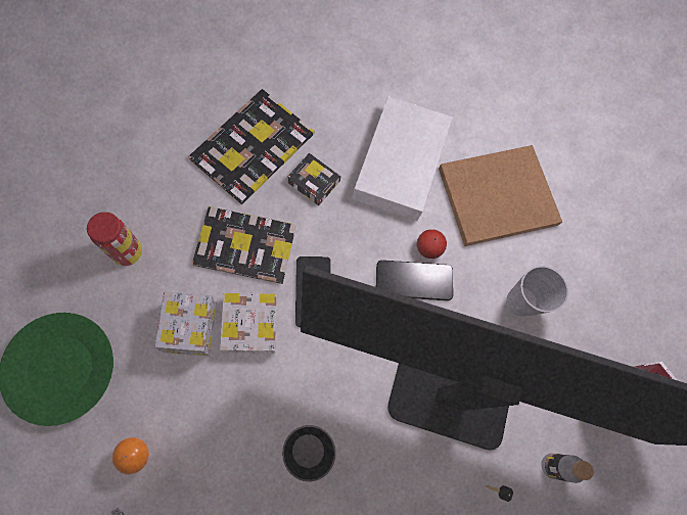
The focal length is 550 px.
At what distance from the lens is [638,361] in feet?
3.627

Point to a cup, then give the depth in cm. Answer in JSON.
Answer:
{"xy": [309, 453], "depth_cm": 99.8}

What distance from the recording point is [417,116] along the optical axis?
1.170 metres

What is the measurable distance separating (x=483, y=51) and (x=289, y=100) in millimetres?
472

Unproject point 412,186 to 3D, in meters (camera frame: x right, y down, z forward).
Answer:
(0.139, -0.145, 1.121)

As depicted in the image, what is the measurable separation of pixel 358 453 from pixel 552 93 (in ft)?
2.968

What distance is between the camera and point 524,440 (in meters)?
1.041

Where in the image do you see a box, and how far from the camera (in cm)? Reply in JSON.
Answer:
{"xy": [313, 179], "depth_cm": 113.7}

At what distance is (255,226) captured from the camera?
1111 mm

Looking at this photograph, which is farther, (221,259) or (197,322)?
(221,259)

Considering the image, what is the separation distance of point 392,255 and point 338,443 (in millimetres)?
382

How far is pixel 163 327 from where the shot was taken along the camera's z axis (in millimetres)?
975

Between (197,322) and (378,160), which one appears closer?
(197,322)

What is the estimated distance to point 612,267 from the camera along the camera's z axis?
1161 millimetres

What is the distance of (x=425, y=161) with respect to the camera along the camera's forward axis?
1.140 meters

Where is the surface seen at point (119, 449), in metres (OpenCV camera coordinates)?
(-0.388, 0.330, 0.928)

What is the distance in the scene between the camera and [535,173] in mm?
1187

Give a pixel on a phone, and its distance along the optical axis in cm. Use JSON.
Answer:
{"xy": [416, 279], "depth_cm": 110.9}

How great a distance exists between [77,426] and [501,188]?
0.956 m
